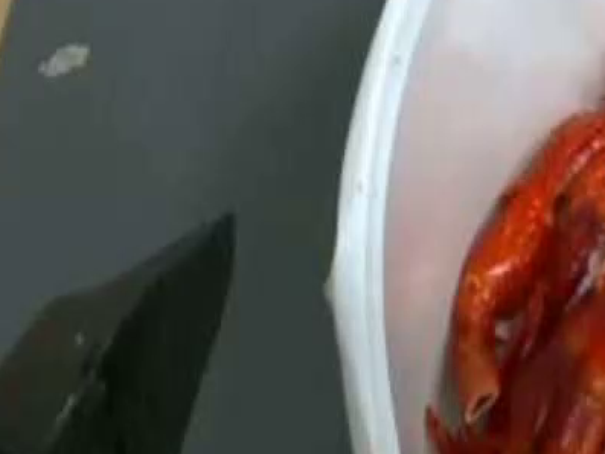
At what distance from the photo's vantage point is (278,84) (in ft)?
0.819

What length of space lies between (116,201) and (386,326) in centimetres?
13.8

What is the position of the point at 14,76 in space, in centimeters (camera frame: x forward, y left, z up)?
(25.9, 8.9, 3.5)

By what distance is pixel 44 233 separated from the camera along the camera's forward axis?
0.236 meters

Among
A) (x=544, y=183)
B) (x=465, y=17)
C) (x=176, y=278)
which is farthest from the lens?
(x=544, y=183)

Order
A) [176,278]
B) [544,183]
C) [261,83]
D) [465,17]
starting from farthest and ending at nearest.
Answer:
[261,83] → [544,183] → [465,17] → [176,278]

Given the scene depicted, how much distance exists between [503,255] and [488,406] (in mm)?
35

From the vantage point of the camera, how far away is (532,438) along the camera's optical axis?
0.549ft

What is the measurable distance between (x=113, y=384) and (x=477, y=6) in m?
0.099

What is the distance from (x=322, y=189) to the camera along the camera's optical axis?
0.764 ft

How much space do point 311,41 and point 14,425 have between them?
0.597 feet

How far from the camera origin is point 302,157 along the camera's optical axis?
0.238 metres

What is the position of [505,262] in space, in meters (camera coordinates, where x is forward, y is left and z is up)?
(0.194, -0.054, -0.007)

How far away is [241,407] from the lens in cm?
21.0

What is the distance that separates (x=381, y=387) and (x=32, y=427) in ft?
0.157

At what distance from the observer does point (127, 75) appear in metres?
0.256

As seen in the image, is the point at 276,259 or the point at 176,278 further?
the point at 276,259

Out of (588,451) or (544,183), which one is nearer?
(588,451)

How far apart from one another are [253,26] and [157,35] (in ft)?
0.101

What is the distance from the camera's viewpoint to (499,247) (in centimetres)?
19.6

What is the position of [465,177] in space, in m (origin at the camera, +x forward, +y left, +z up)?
(0.184, -0.041, 0.009)

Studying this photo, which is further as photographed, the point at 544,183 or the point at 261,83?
the point at 261,83

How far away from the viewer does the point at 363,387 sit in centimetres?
11.2
